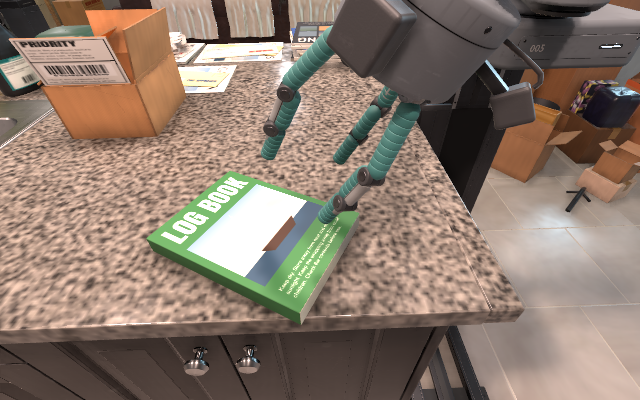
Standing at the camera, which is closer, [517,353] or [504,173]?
[517,353]

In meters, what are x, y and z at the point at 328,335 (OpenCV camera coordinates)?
(0.012, 0.197, 0.449)

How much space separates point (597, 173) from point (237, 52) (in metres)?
2.10

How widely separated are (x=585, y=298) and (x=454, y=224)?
139.3 cm

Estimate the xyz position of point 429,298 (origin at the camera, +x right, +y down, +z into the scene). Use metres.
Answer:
(0.121, 0.109, 0.342)

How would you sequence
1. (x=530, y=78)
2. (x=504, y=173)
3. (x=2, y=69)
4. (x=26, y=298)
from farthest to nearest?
(x=530, y=78) → (x=504, y=173) → (x=2, y=69) → (x=26, y=298)

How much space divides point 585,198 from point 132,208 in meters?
2.27

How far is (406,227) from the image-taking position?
0.42 metres

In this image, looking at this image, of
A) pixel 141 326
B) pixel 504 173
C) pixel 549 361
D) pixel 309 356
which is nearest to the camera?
pixel 141 326

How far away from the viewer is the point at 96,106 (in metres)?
0.57

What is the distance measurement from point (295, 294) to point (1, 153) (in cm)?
65.9

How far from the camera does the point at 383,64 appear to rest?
0.17m

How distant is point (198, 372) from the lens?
0.43 metres

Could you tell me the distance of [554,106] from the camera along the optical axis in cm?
216.6

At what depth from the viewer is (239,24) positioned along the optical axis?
2.78 meters

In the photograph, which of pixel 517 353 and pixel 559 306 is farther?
pixel 559 306

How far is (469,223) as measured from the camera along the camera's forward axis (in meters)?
0.43

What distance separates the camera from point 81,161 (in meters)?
0.56

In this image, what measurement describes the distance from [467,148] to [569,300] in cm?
97.1

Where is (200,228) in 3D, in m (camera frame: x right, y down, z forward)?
(-0.152, 0.036, 0.393)

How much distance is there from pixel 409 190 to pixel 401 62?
1.075ft

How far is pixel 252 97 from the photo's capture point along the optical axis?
76.3cm

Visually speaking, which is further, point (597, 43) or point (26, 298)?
point (597, 43)
